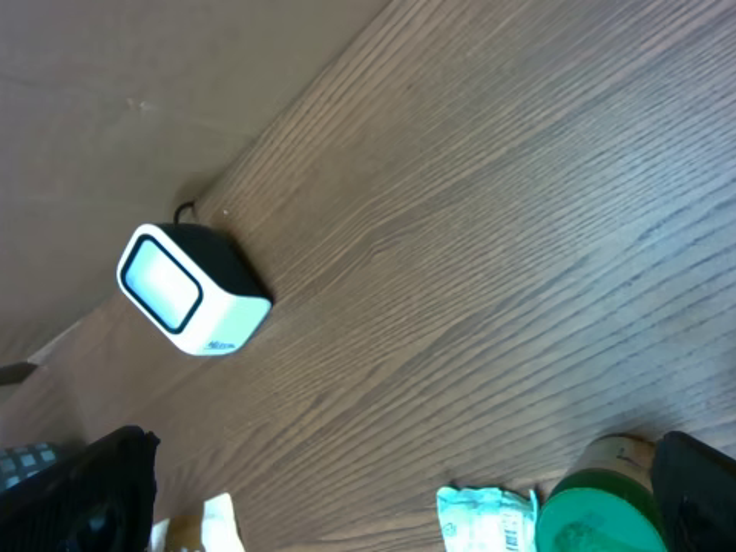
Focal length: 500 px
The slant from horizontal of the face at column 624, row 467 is 86 deg.
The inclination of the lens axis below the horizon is 51 deg.
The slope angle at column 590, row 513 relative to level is 2 deg.
